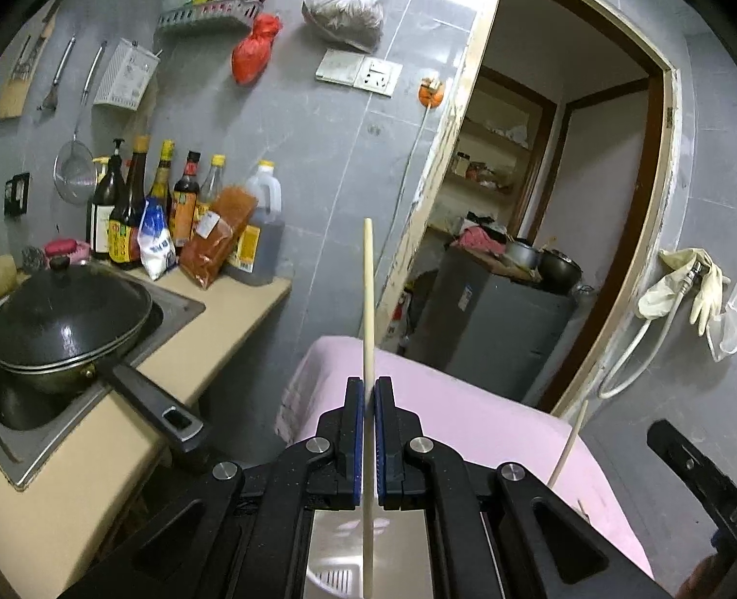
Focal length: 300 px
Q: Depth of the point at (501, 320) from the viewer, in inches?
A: 42.7 inches.
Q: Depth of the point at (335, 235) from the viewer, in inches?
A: 25.4 inches.
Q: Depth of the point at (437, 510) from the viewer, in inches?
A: 2.1 inches.
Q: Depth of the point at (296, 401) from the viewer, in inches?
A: 20.6 inches.
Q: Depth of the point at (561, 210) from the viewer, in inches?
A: 54.5 inches.
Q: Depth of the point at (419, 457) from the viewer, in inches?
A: 2.9 inches.
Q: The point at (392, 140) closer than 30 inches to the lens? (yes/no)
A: Yes.
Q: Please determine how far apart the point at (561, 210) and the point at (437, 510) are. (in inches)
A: 70.8 inches.
